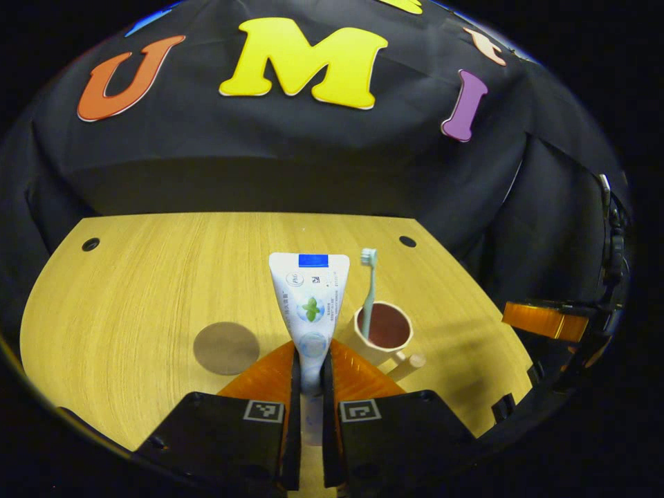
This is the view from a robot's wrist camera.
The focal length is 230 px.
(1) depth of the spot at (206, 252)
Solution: 40.8cm.
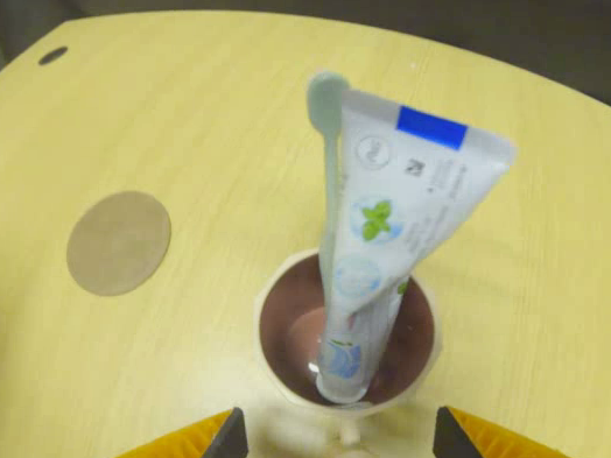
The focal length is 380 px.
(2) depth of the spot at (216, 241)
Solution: 29.6cm.
